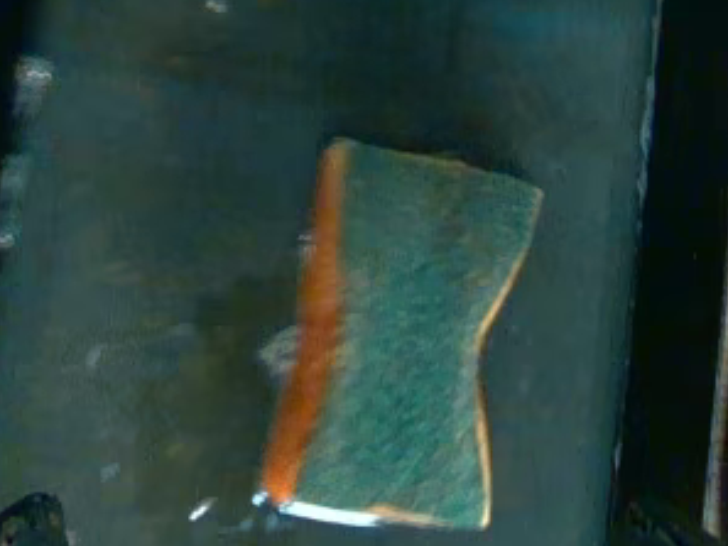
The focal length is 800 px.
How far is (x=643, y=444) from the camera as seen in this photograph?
8.50 inches

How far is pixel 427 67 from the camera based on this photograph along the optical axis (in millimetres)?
222

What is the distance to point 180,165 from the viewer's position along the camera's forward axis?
21.1cm

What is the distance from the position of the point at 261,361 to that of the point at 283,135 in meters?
0.061

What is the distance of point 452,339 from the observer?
188 mm

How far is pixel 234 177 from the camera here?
21.3 centimetres

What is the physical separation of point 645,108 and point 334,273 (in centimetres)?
10.9

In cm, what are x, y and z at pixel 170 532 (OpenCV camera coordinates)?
(-5.1, 6.8, 20.7)

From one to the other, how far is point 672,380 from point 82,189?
162mm

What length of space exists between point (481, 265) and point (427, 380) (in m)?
0.030

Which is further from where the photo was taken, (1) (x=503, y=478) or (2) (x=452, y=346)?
(1) (x=503, y=478)

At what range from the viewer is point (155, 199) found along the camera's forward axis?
0.689 feet

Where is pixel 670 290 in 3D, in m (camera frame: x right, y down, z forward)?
(0.081, 0.004, 0.214)

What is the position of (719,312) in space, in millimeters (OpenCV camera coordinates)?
(86, 9, 196)

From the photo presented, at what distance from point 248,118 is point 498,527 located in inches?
5.14

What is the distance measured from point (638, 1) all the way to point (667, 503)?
0.140 metres

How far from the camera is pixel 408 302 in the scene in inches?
7.38

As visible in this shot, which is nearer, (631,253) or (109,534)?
(109,534)

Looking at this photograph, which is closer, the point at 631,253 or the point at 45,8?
the point at 45,8

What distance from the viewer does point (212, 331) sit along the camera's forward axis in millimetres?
211

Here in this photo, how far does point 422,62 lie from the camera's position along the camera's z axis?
0.222 m
